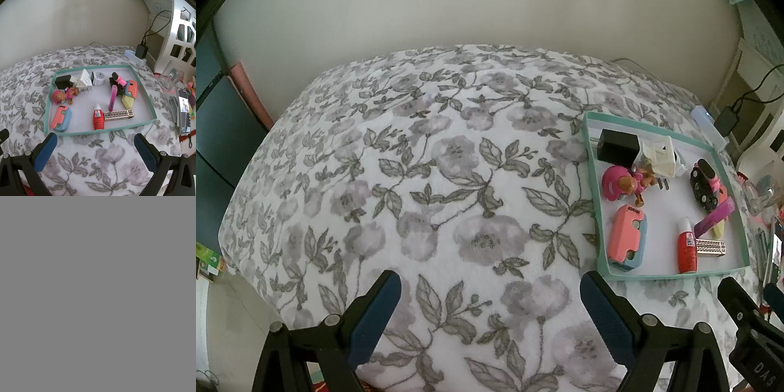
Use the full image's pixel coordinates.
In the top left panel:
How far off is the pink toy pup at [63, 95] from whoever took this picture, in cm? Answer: 24.9
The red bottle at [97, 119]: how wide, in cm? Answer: 2.7
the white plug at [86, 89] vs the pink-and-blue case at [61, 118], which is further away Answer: white plug
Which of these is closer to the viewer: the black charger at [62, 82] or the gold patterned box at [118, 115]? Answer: gold patterned box
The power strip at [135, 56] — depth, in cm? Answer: 36.5
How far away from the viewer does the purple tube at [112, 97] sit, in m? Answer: 0.204
